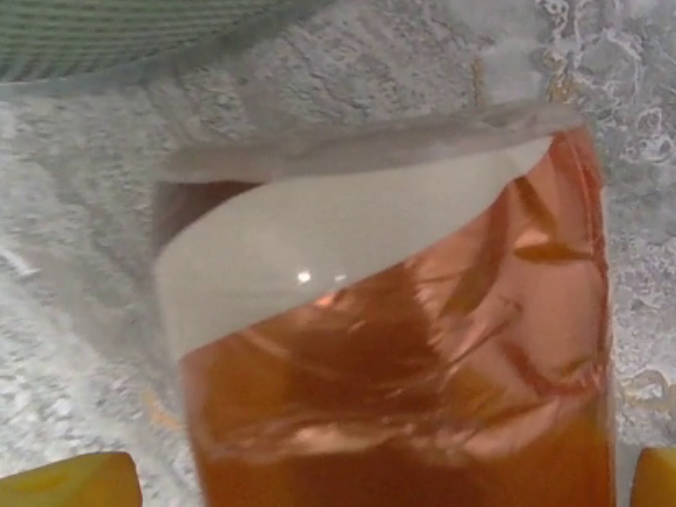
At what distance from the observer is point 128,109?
123 mm

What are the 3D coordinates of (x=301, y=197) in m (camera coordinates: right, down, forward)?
(-0.003, -0.005, 0.062)

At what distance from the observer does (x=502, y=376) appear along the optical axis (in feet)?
0.207

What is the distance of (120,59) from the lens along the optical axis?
11.6 centimetres

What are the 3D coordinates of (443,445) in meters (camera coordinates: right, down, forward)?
(0.010, 0.019, 0.063)

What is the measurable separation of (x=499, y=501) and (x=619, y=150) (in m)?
0.084

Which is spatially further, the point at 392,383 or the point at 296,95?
the point at 296,95

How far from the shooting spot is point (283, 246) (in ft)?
0.205

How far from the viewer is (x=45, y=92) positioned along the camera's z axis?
0.122 metres

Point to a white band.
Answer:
[309, 250]

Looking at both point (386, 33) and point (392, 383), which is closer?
point (392, 383)

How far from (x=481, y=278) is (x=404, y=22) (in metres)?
0.076

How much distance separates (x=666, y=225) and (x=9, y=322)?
13.0 centimetres

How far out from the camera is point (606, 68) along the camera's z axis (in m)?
0.123

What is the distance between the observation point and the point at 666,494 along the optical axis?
0.080 meters

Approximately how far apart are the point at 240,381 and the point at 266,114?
0.071 meters

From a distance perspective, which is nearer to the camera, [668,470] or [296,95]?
[668,470]

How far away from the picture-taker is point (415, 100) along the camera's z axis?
0.403 feet
